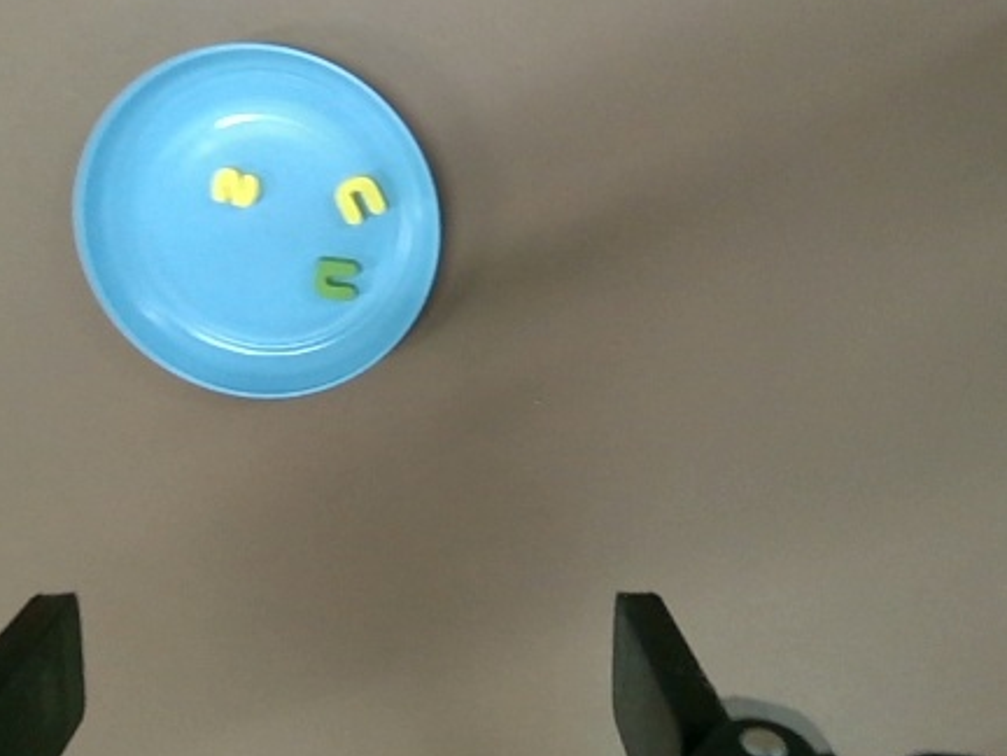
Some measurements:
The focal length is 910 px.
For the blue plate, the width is 7.7 inches.
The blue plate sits 19.9 inches from the camera.
